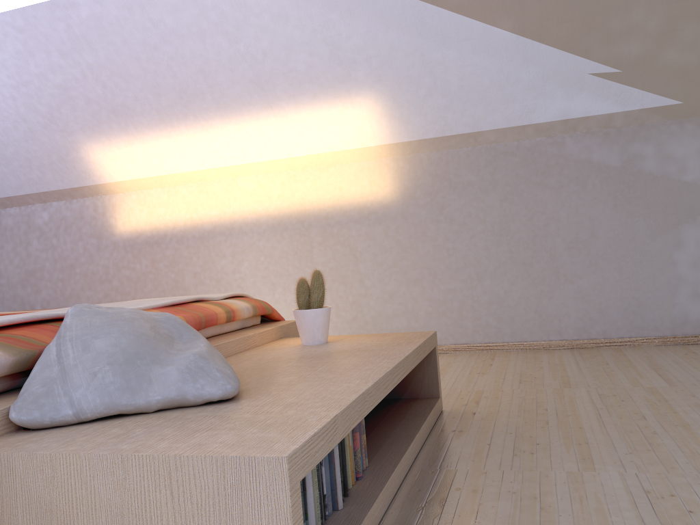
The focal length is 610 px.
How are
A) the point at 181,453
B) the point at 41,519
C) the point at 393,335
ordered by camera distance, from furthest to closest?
the point at 393,335
the point at 41,519
the point at 181,453

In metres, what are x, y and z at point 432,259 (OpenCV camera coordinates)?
(0.51, -0.02, 3.74)

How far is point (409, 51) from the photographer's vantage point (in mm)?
3297

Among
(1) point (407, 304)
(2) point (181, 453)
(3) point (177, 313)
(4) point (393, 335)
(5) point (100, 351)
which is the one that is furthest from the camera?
(1) point (407, 304)

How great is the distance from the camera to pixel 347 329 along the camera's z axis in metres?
3.90

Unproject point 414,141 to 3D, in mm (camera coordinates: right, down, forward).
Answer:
(393, -735, 3692)

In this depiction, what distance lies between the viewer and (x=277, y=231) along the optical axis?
13.2 ft

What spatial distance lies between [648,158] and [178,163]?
9.55 feet

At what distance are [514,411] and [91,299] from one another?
337 centimetres

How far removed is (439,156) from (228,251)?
5.09 ft

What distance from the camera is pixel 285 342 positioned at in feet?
7.77

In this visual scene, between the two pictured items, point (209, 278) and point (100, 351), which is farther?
point (209, 278)

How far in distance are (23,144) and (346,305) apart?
2505 mm

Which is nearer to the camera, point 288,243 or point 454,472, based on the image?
point 454,472

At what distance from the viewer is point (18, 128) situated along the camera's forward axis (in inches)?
161

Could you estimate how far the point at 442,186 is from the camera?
12.2 ft

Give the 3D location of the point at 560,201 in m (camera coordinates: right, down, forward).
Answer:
(1.22, -0.36, 3.52)

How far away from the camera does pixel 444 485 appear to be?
5.12ft

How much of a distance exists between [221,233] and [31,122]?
1447mm

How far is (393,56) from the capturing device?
3332 millimetres

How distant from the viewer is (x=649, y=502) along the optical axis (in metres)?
1.36

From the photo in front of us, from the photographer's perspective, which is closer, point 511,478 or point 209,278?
point 511,478

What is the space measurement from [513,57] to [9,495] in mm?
3020
